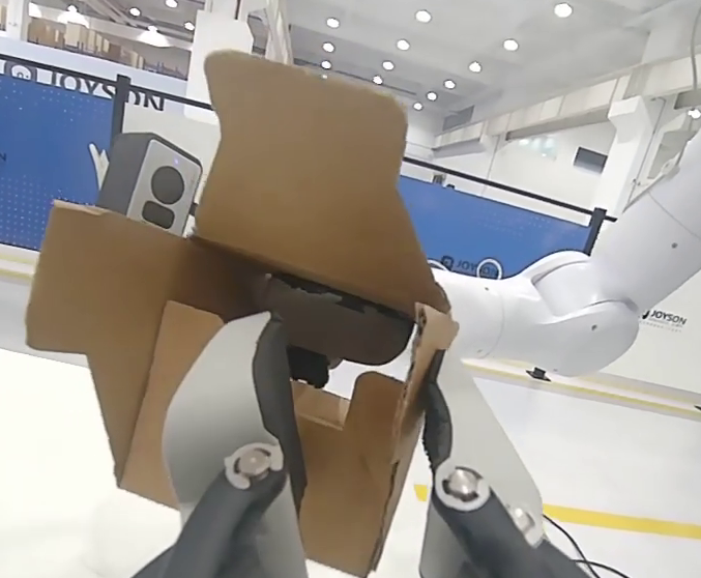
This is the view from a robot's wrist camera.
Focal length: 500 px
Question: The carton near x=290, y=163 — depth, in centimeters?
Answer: 11.1 cm

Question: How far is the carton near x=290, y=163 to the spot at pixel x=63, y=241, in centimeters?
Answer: 5.3 cm

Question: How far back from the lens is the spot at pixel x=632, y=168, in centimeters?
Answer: 530.4 cm

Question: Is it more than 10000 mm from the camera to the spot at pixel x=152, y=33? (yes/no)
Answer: No

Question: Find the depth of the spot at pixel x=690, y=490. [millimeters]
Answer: 2179 mm

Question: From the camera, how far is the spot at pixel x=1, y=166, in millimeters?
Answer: 2857 mm

